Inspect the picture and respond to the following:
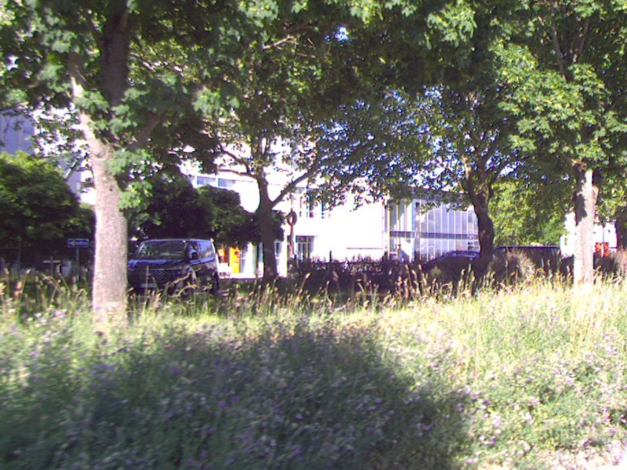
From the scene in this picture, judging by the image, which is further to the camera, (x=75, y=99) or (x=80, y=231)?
(x=80, y=231)

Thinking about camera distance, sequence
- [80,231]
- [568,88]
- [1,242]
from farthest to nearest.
[80,231] → [1,242] → [568,88]

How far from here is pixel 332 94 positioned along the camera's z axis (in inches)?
566

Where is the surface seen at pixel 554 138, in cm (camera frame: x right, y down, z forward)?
(510, -195, 1510)

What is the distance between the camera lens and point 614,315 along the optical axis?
24.8 ft

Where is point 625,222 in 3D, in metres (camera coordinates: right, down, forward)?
(17.15, -0.66, 38.89)

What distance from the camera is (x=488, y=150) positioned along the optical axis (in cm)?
3293

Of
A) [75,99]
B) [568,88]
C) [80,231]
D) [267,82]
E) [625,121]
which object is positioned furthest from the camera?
[80,231]

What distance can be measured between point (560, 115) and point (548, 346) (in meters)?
9.94

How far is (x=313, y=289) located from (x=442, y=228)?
1979 inches

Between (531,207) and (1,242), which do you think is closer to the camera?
(1,242)

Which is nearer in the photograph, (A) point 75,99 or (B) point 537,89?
(A) point 75,99

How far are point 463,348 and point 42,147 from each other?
1912 centimetres

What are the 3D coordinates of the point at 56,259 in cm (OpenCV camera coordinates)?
(-675, 63, 2029)

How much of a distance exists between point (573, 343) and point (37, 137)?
759 inches

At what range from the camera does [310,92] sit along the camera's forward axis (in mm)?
14624

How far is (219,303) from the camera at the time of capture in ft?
68.4

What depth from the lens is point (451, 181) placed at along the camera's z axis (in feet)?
117

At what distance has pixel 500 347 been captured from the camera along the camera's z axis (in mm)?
6407

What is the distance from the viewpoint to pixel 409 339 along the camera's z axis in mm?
6576

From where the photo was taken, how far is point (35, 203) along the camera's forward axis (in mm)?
30527

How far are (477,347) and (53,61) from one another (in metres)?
7.50

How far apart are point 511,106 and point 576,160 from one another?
3760mm
